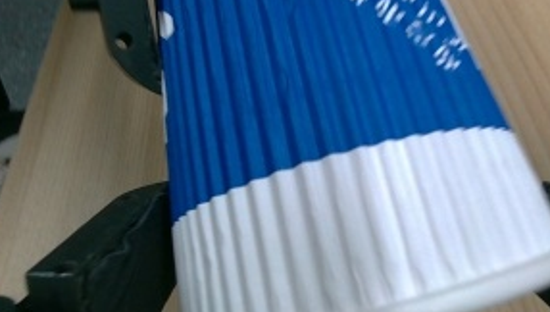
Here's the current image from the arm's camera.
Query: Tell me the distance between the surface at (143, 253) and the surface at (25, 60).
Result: About 113.6 centimeters.
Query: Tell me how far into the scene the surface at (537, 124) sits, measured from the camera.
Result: About 19.7 centimeters.
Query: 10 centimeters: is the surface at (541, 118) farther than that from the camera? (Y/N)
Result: Y.
